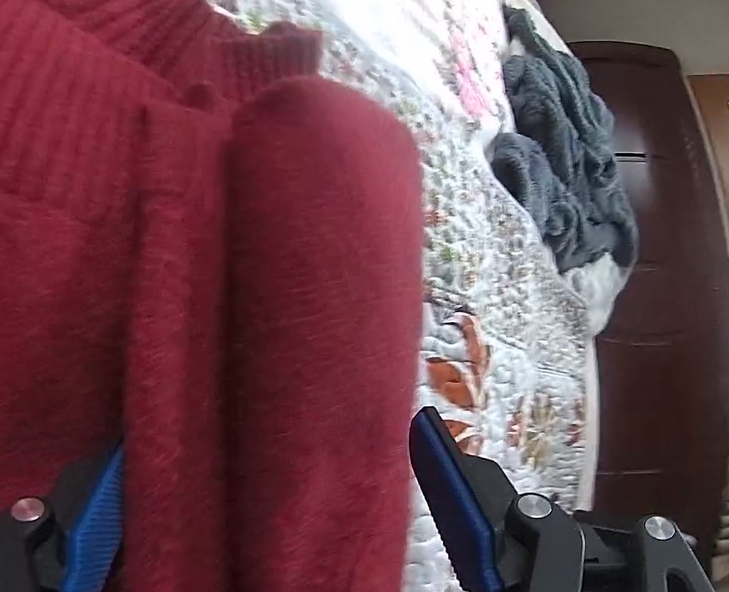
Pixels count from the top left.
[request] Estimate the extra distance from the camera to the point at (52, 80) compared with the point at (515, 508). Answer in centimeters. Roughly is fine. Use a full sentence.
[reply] From the camera, the point at (52, 80) is more distant than the point at (515, 508) by 2 centimeters.
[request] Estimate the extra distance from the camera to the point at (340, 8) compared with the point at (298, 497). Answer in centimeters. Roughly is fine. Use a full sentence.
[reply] From the camera, the point at (340, 8) is more distant than the point at (298, 497) by 17 centimeters.
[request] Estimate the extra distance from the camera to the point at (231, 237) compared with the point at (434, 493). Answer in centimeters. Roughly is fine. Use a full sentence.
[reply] From the camera, the point at (231, 237) is more distant than the point at (434, 493) by 3 centimeters.
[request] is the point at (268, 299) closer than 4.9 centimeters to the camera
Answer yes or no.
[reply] No
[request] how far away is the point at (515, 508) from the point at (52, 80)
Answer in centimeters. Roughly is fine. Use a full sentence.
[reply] The direct distance between the point at (52, 80) and the point at (515, 508) works out to 16 centimeters.
